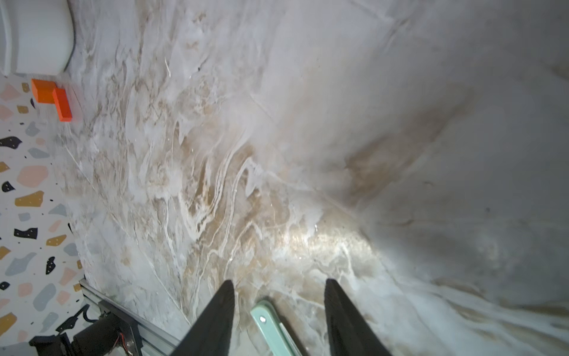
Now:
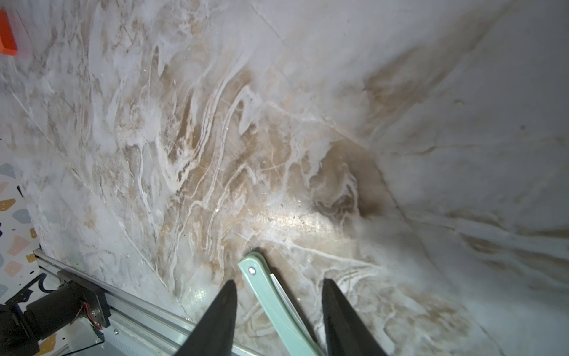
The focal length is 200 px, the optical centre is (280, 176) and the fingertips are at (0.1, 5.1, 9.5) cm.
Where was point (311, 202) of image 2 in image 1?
[310, 259]
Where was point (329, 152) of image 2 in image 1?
[322, 217]
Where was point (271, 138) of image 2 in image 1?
[272, 202]
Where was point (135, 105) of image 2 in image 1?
[161, 166]
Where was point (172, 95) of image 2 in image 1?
[191, 160]
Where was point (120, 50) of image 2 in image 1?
[149, 123]
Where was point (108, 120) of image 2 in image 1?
[140, 176]
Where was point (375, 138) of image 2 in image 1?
[360, 209]
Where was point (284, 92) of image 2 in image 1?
[280, 164]
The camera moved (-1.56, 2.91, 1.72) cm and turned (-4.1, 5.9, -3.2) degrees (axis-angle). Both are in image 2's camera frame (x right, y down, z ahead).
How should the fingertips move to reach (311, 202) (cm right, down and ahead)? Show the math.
Match in image 1: (310, 259)
Lens distortion: small, but non-square pixels can throw off triangulation
Depth by eye: about 12.6 cm
Right of the camera = (x - centre x) * depth / focal length = (311 - 280) * 12.6 / 200 = 2.0 cm
Down from the camera = (y - centre y) * depth / focal length = (202 - 176) * 12.6 / 200 = 1.6 cm
From the fingertips = (right, down, depth) - fingertips = (2.0, 1.6, 12.6) - (0.1, 5.1, 9.5) = (1.9, -3.5, 3.1) cm
Is that point where the fingertips would close? no
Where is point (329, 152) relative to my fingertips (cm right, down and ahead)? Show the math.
Match in image 1: (322, 217)
Lens distortion: small, but non-square pixels can throw off triangulation
Depth by eye: about 11.5 cm
Right of the camera = (x - centre x) * depth / focal length = (329 - 280) * 11.5 / 200 = 2.8 cm
Down from the camera = (y - centre y) * depth / focal length = (152 - 176) * 11.5 / 200 = -1.4 cm
From the fingertips = (right, down, depth) - fingertips = (2.8, -1.4, 11.5) - (0.1, 5.1, 9.5) = (2.7, -6.5, 2.0) cm
Is that point where the fingertips would close? no
